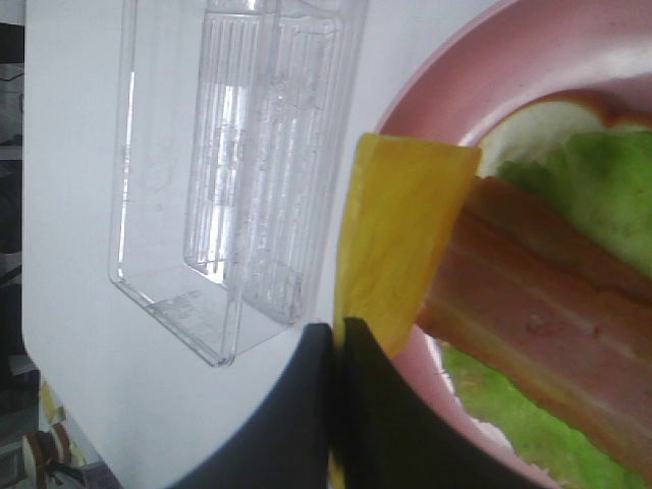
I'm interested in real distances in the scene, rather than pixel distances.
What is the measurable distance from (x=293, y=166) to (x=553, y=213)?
152 mm

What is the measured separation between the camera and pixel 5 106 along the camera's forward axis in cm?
293.5

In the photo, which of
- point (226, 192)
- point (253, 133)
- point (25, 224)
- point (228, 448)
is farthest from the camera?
point (25, 224)

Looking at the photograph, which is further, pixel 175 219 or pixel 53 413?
pixel 53 413

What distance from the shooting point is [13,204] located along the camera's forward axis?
2182 mm

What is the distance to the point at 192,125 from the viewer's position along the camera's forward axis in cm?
34.4

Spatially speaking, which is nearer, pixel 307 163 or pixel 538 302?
pixel 538 302

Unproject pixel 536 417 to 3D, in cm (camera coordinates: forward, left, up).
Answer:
(17.2, -7.0, -6.4)

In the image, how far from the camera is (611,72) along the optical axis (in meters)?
0.163

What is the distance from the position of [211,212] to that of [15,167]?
237.7 cm

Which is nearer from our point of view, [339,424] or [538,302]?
[339,424]

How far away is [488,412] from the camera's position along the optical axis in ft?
0.604

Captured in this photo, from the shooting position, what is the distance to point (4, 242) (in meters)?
2.183

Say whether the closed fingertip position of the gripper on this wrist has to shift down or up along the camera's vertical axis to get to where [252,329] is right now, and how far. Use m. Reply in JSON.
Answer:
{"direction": "down", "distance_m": 0.027}

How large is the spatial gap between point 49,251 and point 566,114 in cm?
55.1

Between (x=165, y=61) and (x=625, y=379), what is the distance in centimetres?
33.2

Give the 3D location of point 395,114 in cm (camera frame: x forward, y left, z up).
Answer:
(19.5, -2.7, 4.3)

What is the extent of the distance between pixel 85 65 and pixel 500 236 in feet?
1.392

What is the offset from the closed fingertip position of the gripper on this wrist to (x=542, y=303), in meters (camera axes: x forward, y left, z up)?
(0.041, -0.068, 0.007)

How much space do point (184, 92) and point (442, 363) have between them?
9.94 inches

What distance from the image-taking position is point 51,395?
1.190 metres

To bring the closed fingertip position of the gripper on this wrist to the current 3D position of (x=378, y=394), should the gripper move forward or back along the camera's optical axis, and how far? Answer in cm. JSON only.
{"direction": "back", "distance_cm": 3.6}

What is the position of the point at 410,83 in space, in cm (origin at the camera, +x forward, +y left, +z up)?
(18.8, -3.1, 5.3)

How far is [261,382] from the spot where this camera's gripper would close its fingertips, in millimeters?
211

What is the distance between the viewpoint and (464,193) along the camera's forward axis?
0.171 metres

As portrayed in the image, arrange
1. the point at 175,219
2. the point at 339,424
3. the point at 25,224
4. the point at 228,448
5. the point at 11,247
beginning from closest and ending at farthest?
1. the point at 228,448
2. the point at 339,424
3. the point at 175,219
4. the point at 25,224
5. the point at 11,247

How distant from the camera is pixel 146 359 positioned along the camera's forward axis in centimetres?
42.2
